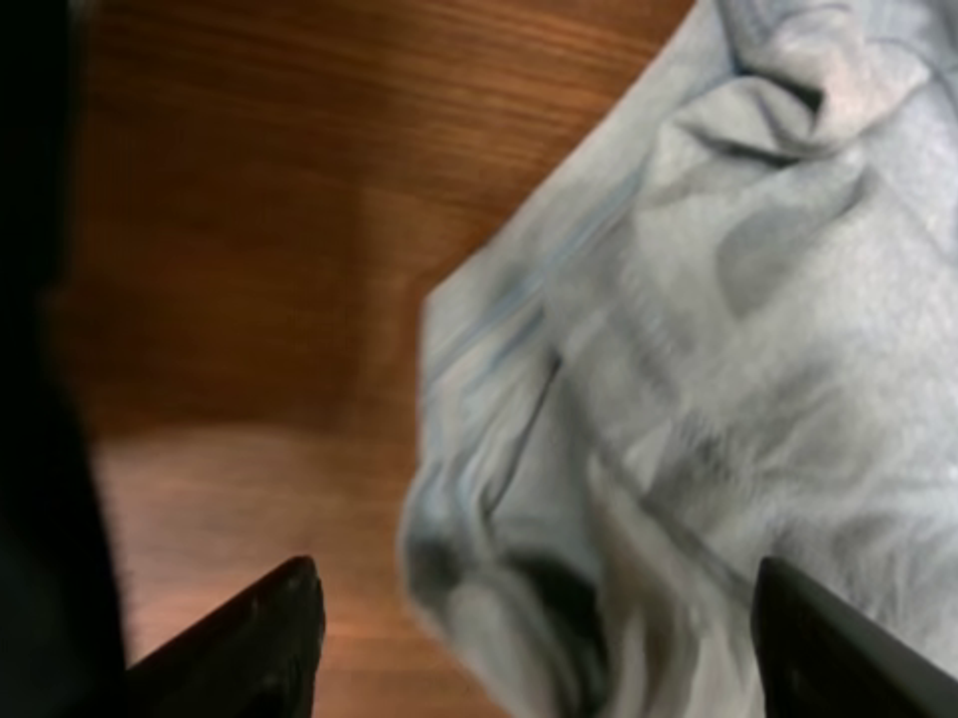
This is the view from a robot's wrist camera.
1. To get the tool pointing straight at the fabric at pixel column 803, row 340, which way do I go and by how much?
right by 2.4 inches, then up by 0.4 inches
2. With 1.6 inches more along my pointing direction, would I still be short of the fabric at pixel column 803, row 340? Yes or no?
yes
